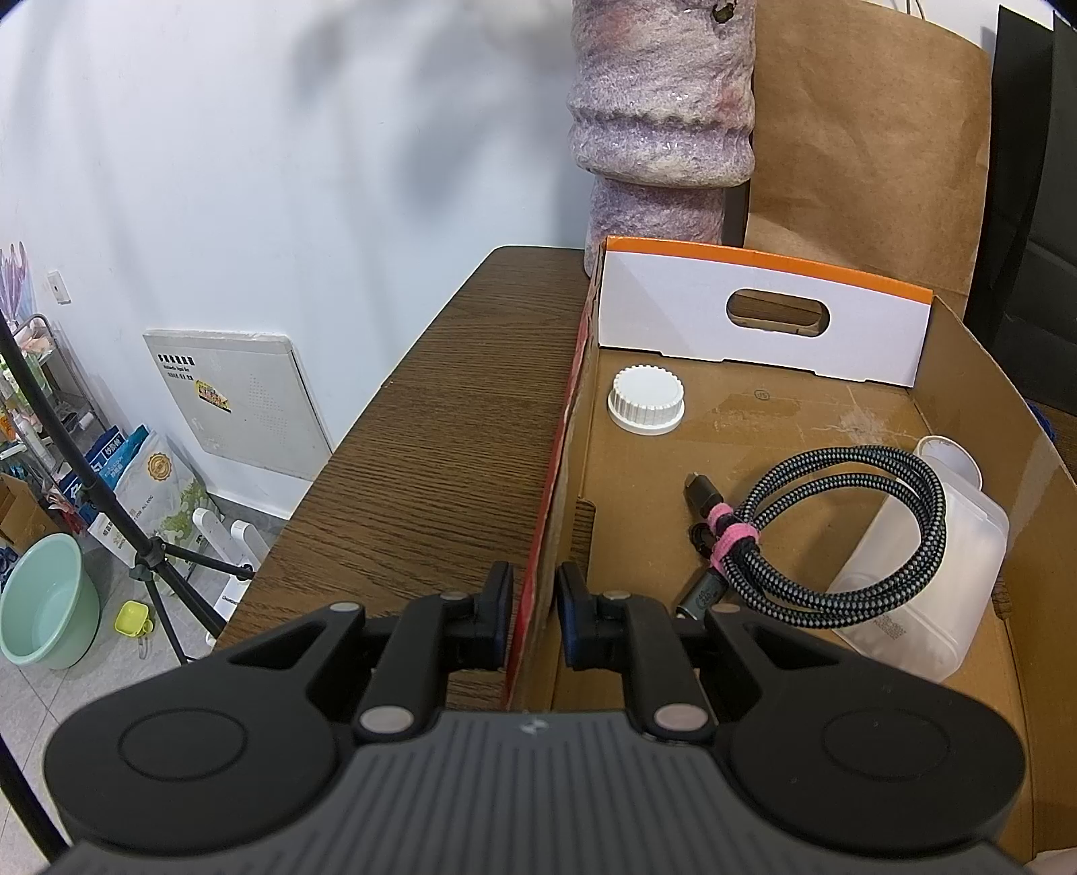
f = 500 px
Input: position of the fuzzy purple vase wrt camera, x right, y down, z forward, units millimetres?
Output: 73, -194, 245
